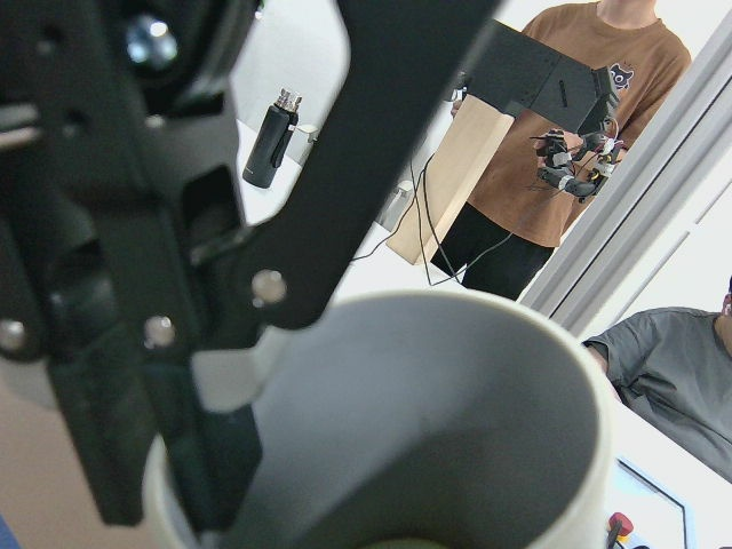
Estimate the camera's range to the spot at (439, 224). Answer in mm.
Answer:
about 1252 mm
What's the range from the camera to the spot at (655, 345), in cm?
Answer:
about 134.9 cm
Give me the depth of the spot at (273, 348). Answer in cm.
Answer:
about 9.7 cm
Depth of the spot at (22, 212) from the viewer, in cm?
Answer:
about 8.1 cm
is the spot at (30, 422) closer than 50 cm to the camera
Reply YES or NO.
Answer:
YES
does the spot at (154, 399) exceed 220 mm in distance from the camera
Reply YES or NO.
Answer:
NO
